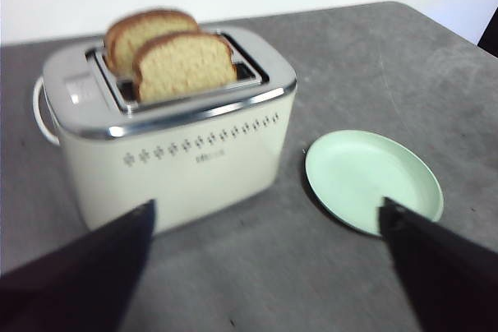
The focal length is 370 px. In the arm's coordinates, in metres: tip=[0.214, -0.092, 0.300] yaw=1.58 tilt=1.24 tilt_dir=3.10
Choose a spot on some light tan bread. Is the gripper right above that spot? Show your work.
Light tan bread: at (184, 66)
Where the gripper would land: below the picture
Error right in the picture ≈ -0.071 m
Error up in the picture ≈ 0.236 m
Picture right, in the arm's axes = (cos(yaw), sin(yaw)) = (cos(1.58), sin(1.58)) = (-0.009, 1.000)
Picture up, in the arm's axes = (-sin(yaw), cos(yaw)) = (-1.000, -0.009)
Move = error right × picture right + error up × picture up = -0.071 × (-0.009, 1.000) + 0.236 × (-1.000, -0.009) = (-0.235, -0.073) m
Target = tip + move = (0.214, -0.092) + (-0.235, -0.073) = (-0.021, -0.165) m
Length of the move = √((-0.235)² + (-0.073)²) = 0.246 m
Lined up (within 0.02 m)? 0.246 ≥ 0.02, so no
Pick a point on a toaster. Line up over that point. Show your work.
Toaster: at (181, 151)
Where the gripper would land: below the picture
Error right in the picture ≈ -0.066 m
Error up in the picture ≈ 0.186 m
Picture right, in the arm's axes = (cos(yaw), sin(yaw)) = (cos(1.58), sin(1.58)) = (-0.009, 1.000)
Picture up, in the arm's axes = (-sin(yaw), cos(yaw)) = (-1.000, -0.009)
Move = error right × picture right + error up × picture up = -0.066 × (-0.009, 1.000) + 0.186 × (-1.000, -0.009) = (-0.185, -0.068) m
Target = tip + move = (0.214, -0.092) + (-0.185, -0.068) = (0.029, -0.160) m
Length of the move = √((-0.185)² + (-0.068)²) = 0.197 m
Lined up already (within 0.02 m)? 0.197 ≥ 0.02, so no
